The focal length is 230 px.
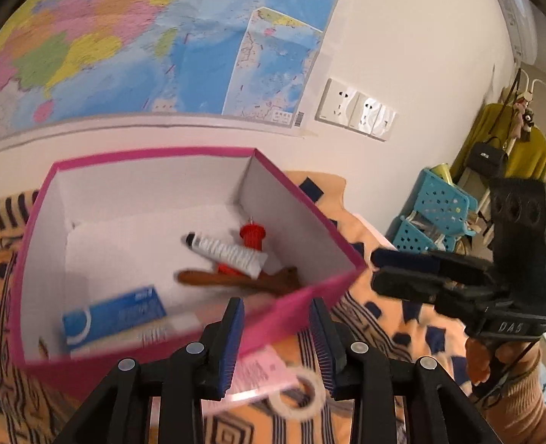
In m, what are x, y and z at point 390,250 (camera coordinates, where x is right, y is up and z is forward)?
(0.093, -0.021, 0.168)

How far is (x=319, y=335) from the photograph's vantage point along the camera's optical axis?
89mm

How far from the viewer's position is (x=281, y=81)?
0.33 meters

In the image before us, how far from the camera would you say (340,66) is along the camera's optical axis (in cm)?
35.1

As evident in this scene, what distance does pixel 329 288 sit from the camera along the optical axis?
18.5 cm

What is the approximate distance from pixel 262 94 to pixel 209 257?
0.26 meters

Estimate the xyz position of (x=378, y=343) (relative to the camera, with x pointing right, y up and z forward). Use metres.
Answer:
(0.138, -0.155, 0.252)

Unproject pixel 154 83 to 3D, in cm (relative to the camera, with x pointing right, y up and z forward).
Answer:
(-15.7, 19.0, 24.5)

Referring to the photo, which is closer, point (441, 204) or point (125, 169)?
point (125, 169)

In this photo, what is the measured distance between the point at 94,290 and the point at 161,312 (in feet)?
0.32

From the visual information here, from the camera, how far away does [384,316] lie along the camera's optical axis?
0.30 meters

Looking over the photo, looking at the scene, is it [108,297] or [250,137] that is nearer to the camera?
[108,297]

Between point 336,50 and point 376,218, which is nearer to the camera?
point 336,50

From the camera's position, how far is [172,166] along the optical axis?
29.0 centimetres

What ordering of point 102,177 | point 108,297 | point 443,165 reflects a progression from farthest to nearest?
point 443,165 > point 102,177 > point 108,297

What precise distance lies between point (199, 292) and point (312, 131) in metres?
0.35

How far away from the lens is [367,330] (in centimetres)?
26.9

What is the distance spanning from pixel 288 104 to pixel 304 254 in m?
0.26

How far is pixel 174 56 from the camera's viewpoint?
0.23 metres

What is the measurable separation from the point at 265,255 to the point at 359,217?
33.5cm

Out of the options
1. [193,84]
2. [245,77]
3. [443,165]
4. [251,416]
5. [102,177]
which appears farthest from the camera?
[443,165]

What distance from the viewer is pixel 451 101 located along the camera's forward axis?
56.8 cm

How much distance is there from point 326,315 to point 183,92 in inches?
12.71
